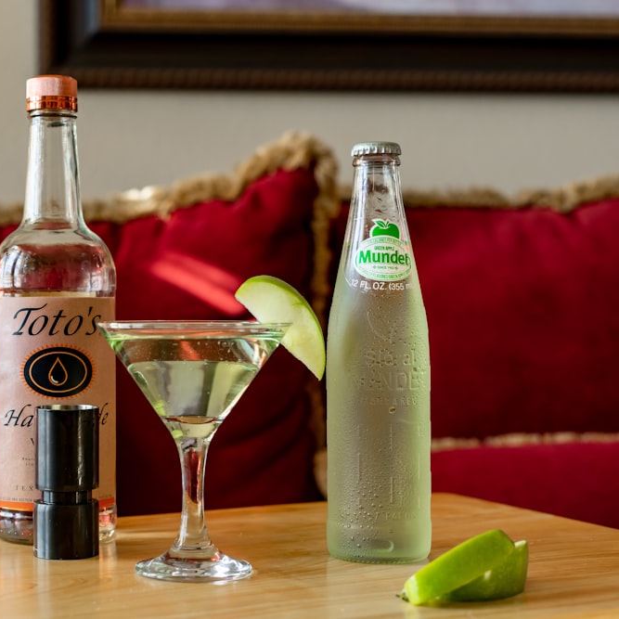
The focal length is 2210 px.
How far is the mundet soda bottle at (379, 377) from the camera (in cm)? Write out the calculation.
Edge pixels: (379, 141), (376, 562)
Actual span ≈ 25.0 cm
Apparent span = √((379 - 376)² + (562 - 141)²) = 421 px
Depth = focal length × actual span / apparent span = 2210 × 25.0 / 421 = 131.2 cm
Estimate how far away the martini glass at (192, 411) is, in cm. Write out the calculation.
Edge pixels: (192, 320), (192, 581)
Actual span ≈ 15.2 cm
Apparent span = 581 - 320 = 261 px
Depth = focal length × actual span / apparent span = 2210 × 15.2 / 261 = 128.7 cm
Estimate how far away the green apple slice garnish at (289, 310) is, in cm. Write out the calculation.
Edge pixels: (240, 285), (325, 371)
Actual span ≈ 7.3 cm
Apparent span = √((325 - 240)² + (371 - 285)²) = 121 px
Depth = focal length × actual span / apparent span = 2210 × 7.3 / 121 = 133.3 cm
